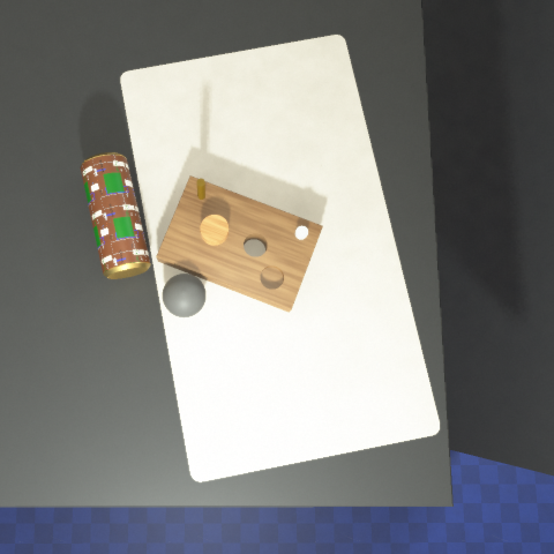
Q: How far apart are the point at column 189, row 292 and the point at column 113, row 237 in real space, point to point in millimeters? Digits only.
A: 101
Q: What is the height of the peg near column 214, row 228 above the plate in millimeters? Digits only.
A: 15
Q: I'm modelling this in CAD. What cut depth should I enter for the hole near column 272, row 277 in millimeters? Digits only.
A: 7
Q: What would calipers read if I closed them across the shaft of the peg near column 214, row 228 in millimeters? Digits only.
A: 31
